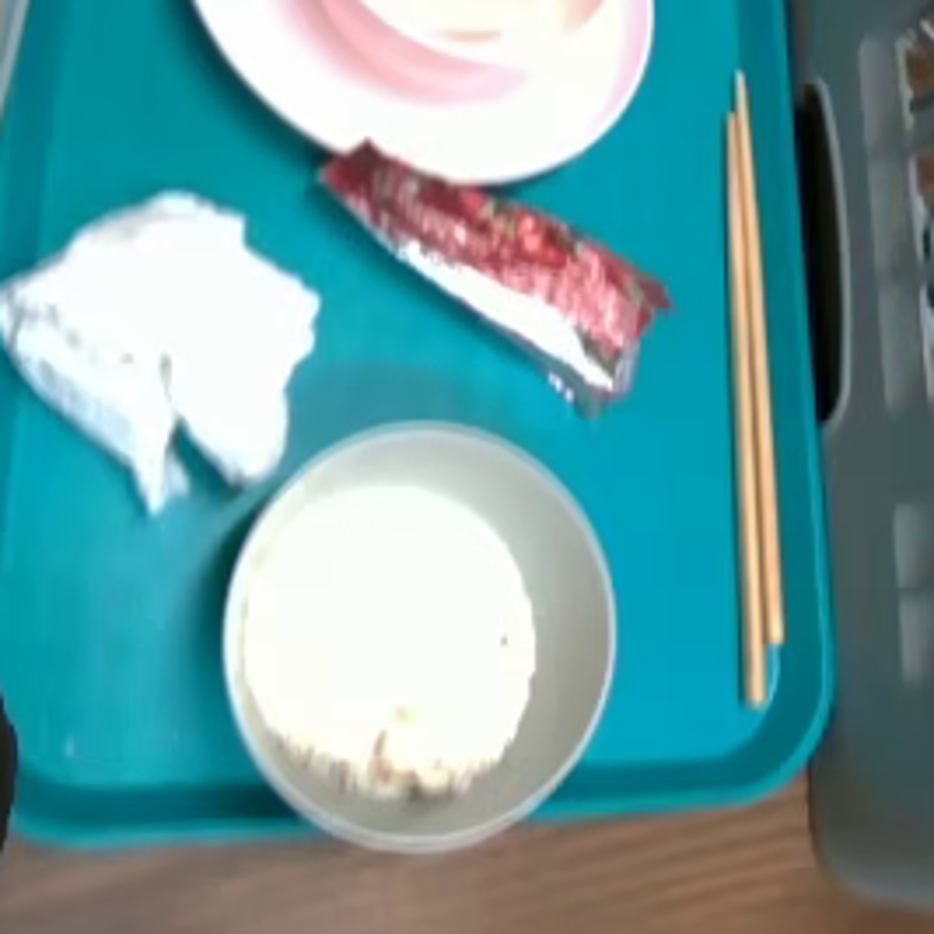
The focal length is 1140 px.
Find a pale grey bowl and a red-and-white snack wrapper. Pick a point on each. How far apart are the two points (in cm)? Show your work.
Pale grey bowl: pixel (435, 456), depth: about 36.4 cm
Red-and-white snack wrapper: pixel (512, 264), depth: about 39.9 cm
Difference across the image: about 6.7 cm
Depth difference = 39.9 - 36.4 = 3.5 cm
Distance = sqrt(difference across the image^2 + depth difference^2) = sqrt(6.7^2 + 3.5^2) = 7.6 cm
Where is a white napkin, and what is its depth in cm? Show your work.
Pixel: (155, 323)
Edges: (76, 238), (282, 457)
Apparent span = sqrt((282 - 76)^2 + (457 - 238)^2) = 301 px
Physical span: about 8.7 cm
Depth = focal length * physical span / apparent span = 1140 * 8.7 / 301 = 33.0 cm
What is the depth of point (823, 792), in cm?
41.8
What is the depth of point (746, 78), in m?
0.500
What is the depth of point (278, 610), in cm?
34.9
